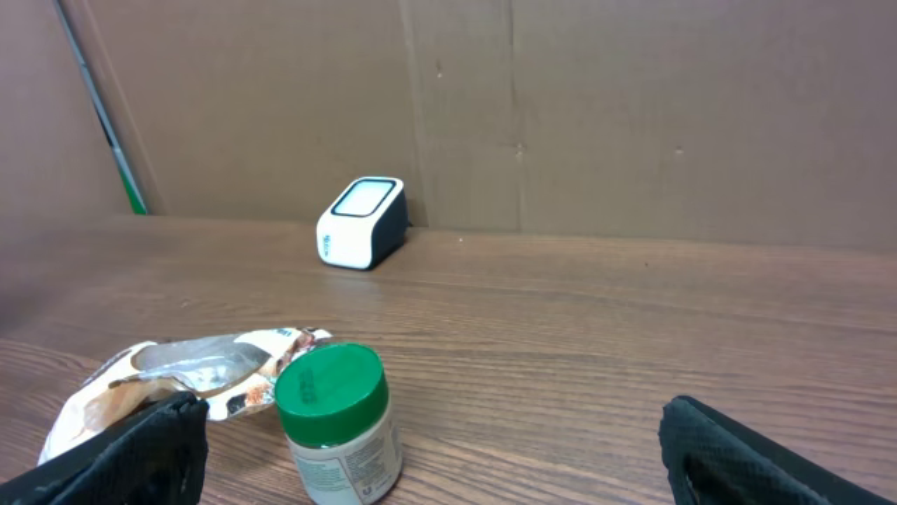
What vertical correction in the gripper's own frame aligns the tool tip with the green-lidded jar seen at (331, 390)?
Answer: Down 4.4 inches
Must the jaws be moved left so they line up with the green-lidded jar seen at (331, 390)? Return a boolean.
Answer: True
